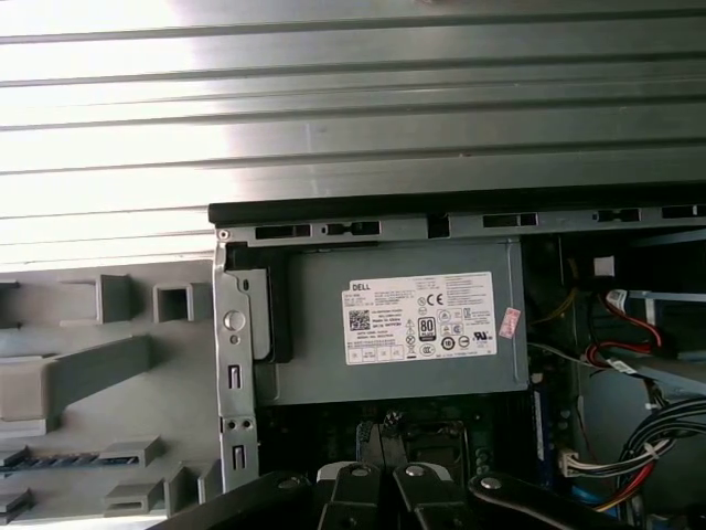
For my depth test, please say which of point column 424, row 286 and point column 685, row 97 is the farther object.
Probably point column 685, row 97.
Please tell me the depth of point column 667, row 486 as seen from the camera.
The camera is 38.0 centimetres from point column 667, row 486.
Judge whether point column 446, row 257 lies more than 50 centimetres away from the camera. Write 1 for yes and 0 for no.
0
